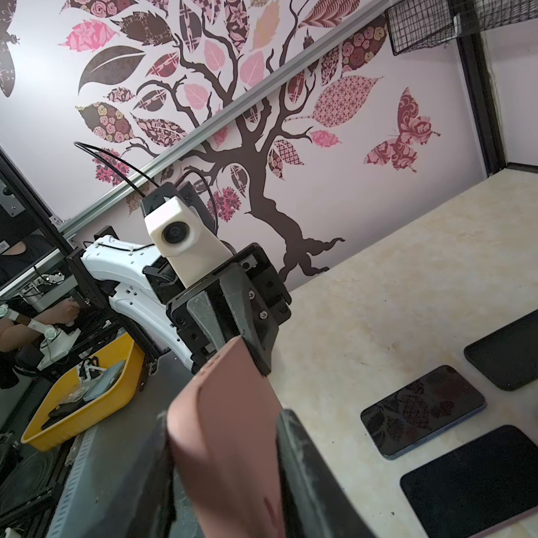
(1) please estimate depth for the dark-screened phone
(in mm) Roughly is fine. Leave out the unit.
Solution: 413
(2) The dark-screened phone — real length, in mm? Roughly is fine. Leave out the unit.
Solution: 146
